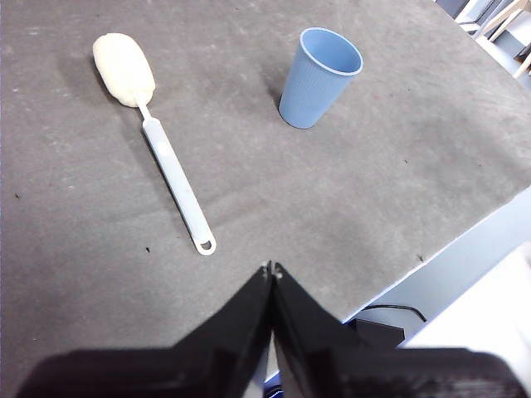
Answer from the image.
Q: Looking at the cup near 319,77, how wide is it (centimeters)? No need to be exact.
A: 7 cm
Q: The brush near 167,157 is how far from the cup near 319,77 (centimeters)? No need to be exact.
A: 20 cm
